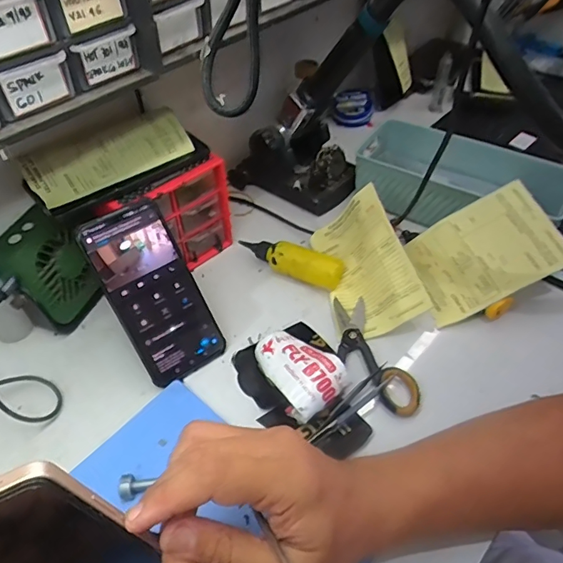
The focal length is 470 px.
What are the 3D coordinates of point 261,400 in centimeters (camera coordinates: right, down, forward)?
(-1.8, 10.9, 43.5)

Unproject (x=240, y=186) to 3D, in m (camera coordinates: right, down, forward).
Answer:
(-0.056, -0.130, 0.649)

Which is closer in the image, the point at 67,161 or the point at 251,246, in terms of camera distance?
the point at 67,161

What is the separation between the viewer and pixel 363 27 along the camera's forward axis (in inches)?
18.25

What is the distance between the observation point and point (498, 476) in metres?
0.32

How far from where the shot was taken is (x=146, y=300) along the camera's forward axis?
43.5 centimetres

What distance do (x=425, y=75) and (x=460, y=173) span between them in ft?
0.98

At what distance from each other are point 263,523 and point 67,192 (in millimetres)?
332

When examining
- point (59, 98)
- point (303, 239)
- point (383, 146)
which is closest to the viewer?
point (59, 98)

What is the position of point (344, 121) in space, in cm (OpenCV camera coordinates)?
(10.3, -25.9, 76.9)

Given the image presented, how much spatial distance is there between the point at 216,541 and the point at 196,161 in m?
0.36

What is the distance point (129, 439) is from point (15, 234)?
211 millimetres

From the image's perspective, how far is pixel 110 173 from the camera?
1.472ft

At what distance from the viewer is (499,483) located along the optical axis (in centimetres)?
32.1

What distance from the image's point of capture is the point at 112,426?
1.380ft

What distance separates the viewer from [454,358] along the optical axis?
469 millimetres

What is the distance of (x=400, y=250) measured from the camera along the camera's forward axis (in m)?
0.47

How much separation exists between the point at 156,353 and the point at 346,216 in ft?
0.84

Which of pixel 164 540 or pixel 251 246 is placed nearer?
pixel 164 540

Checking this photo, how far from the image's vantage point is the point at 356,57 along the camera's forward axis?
0.50 m

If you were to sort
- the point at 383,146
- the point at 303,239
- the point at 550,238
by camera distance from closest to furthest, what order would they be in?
the point at 550,238, the point at 303,239, the point at 383,146

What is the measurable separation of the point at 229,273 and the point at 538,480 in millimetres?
356

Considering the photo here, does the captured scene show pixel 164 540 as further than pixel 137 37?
No
